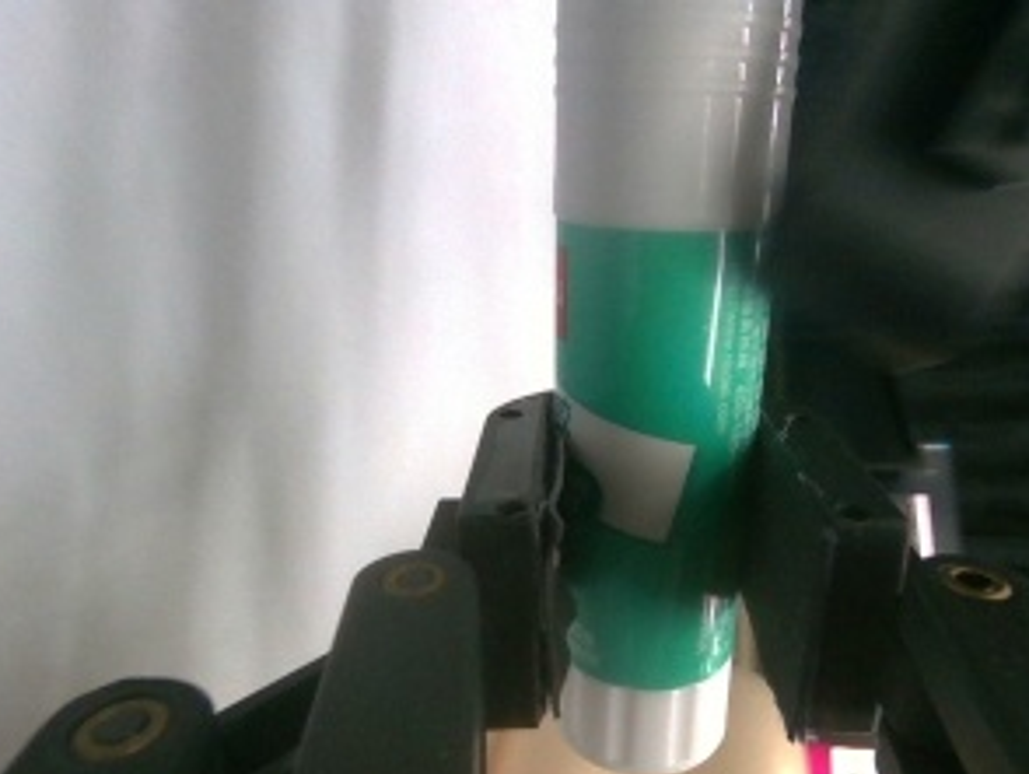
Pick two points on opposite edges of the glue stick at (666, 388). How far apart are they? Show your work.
Physical size: about 2.4 cm
Edges: (558, 388), (761, 388)
Apparent size = 761 - 558 = 203 px
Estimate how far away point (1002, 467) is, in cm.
220.0
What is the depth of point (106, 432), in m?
0.105
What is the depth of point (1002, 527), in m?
2.192
